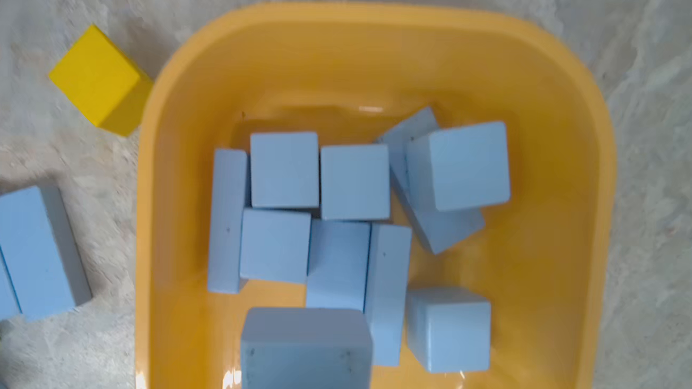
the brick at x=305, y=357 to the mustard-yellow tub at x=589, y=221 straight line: 12 centimeters
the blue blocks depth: 16 centimeters
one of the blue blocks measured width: 3 centimeters
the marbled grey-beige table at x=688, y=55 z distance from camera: 18 centimeters
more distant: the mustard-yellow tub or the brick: the mustard-yellow tub
